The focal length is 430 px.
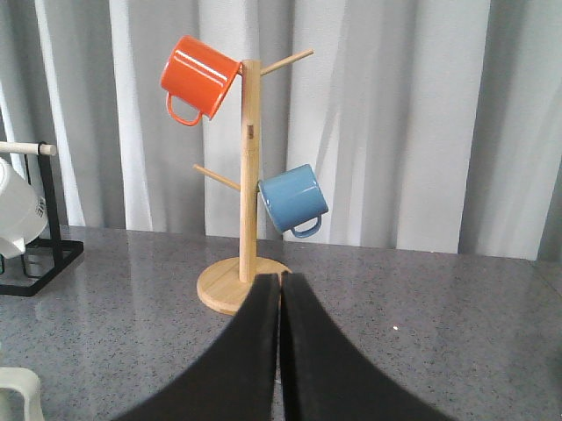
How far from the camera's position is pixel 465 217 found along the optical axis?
67.4 centimetres

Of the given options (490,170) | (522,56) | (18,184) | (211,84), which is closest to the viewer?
(211,84)

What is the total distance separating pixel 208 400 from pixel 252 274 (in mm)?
504

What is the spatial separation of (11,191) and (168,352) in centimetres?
26.0

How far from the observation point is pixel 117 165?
71.4cm

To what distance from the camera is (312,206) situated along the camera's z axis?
0.503 m

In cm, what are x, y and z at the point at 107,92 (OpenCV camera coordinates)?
(-27.6, -17.0, 67.6)

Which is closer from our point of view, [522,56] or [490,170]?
[522,56]

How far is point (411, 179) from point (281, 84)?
23.9 cm

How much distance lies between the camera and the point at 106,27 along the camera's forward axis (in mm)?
641

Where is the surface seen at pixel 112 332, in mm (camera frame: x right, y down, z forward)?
(-187, 143, 473)

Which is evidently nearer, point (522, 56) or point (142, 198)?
point (522, 56)

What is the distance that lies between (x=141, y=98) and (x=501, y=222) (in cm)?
57.9

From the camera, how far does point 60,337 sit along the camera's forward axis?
18.27 inches

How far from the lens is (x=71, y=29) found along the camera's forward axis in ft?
2.149

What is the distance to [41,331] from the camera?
1.549ft

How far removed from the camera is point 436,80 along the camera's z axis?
23.17 inches

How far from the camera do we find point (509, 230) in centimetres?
66.1

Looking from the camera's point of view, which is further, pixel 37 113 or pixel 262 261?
pixel 37 113

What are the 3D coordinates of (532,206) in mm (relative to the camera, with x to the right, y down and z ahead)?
(366, 8, 641)

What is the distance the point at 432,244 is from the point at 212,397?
0.666 meters

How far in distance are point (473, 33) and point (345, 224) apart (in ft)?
1.041

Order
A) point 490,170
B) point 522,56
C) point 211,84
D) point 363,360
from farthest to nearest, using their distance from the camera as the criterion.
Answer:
point 490,170 → point 522,56 → point 211,84 → point 363,360
